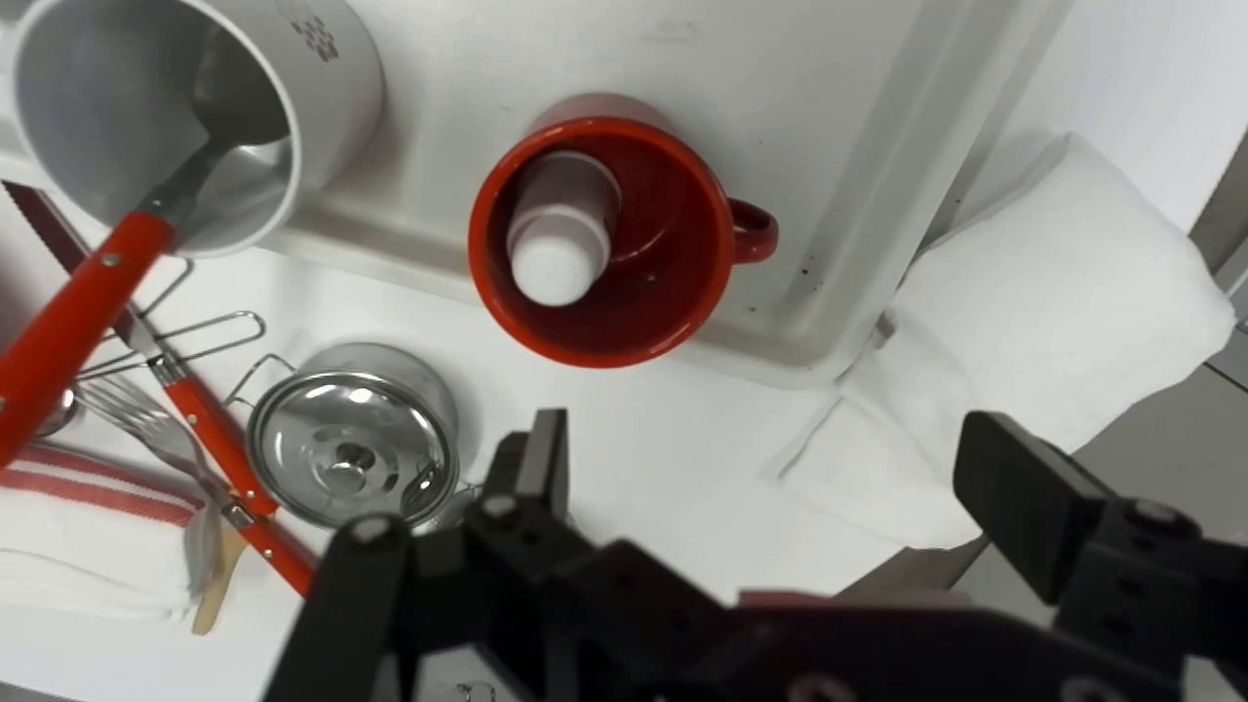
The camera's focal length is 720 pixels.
I'm about to grab the red mug at (690, 232). How wide is it?
a) 8.8 centimetres
b) 4.1 centimetres
c) 6.0 centimetres
Answer: a
Tell me the distance from the viewpoint to the tray at (825, 96).
a) 14.8 centimetres
b) 121.7 centimetres
c) 60.2 centimetres
d) 29.8 centimetres
Answer: d
What's the depth to the red mug at (690, 232)?
a) 60.6 centimetres
b) 130.0 centimetres
c) 13.2 centimetres
d) 28.3 centimetres
Answer: d
